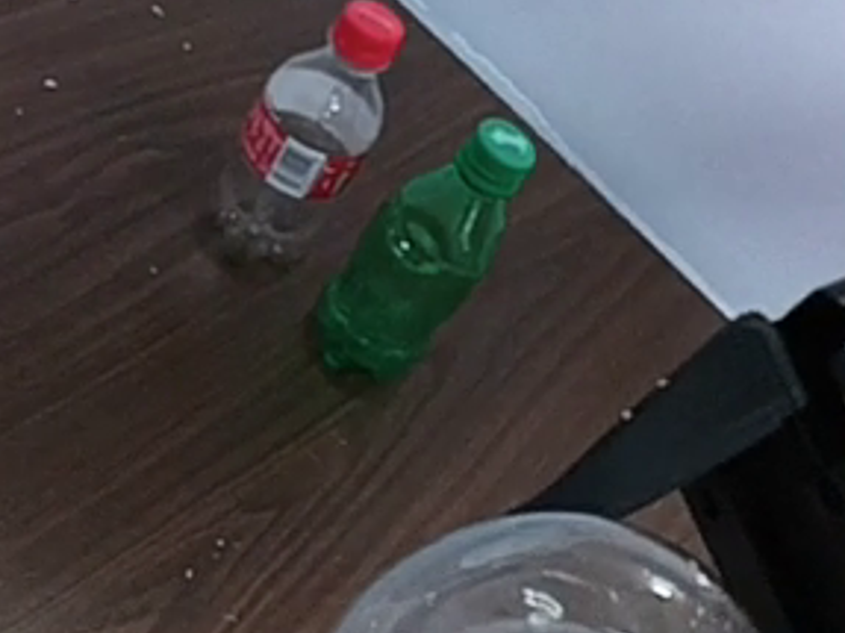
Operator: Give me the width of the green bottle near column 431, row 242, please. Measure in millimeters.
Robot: 57 mm.
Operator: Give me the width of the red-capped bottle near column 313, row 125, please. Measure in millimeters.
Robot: 56 mm.
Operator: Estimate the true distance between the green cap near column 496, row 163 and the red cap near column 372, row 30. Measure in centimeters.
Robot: 8.2 cm.
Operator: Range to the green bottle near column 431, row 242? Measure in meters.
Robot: 0.449 m.
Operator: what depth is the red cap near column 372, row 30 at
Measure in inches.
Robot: 17.2 in.
